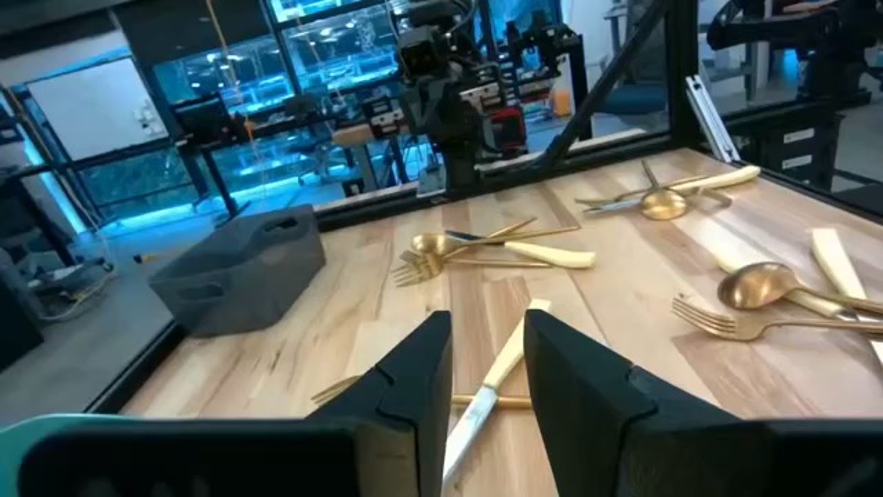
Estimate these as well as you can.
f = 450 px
> Measuring the gap starting at the gripper and ending at the spoon at (759, 285), which direction would the ruler point, from the camera's view, left or right?
right
> If the picture were mirrored top-to-bottom, would the spoon at (759, 285) then sit nearer the top edge than the knife at (467, 428)?
no
> Would the spoon at (759, 285) have to shift right in the image to move horizontally toward the knife at (467, 428)?
no
> For a narrow frame that holds only half the photo, right or left, which half should go in so the thin fork at (742, 330) is included?
right
> Would pushing the thin fork at (742, 330) toward the gripper mean moving it rightward in the camera's view?
no
